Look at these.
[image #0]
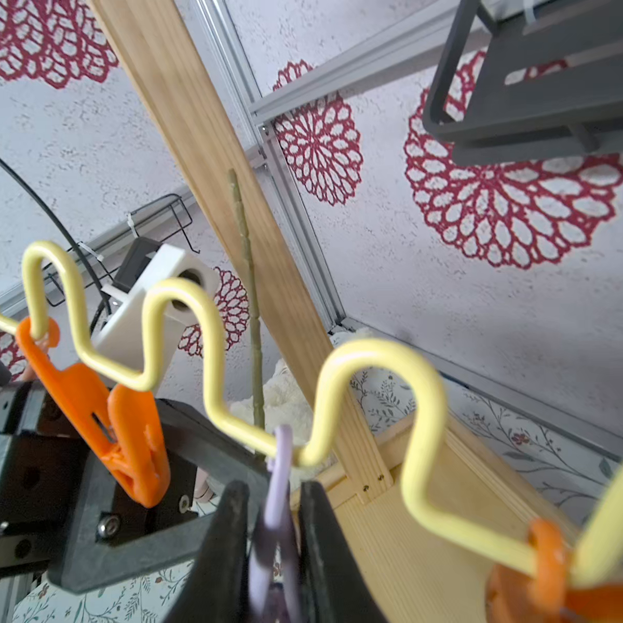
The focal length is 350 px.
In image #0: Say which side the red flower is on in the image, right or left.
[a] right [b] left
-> [a]
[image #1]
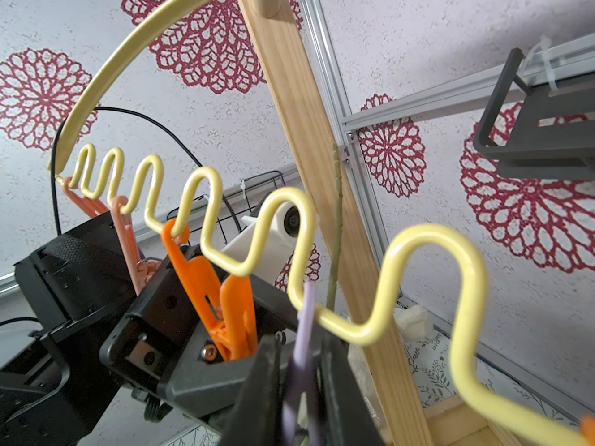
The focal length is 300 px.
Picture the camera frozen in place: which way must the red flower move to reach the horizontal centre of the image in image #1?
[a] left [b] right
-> [a]
